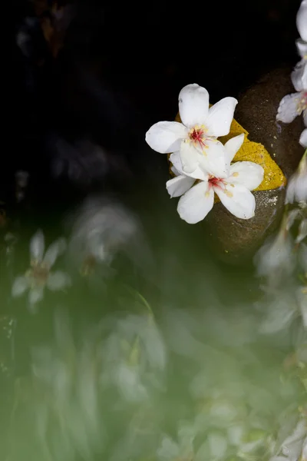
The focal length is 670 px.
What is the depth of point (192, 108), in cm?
35.4
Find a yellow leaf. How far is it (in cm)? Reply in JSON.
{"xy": [255, 157], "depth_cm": 37.6}
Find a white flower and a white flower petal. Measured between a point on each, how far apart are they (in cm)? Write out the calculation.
White flower: at (219, 186), depth ≈ 36.8 cm
White flower petal: at (196, 203), depth ≈ 36.8 cm
Gap across the image ≈ 1.6 cm
Depth gap = 36.8 - 36.8 = 0.0 cm
Total distance = √(gap across the image² + depth gap²) = √(1.6² + 0.0²) = 1.6 cm
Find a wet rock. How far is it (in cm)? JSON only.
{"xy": [284, 154], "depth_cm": 38.6}
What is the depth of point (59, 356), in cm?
47.0
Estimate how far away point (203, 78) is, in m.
0.446
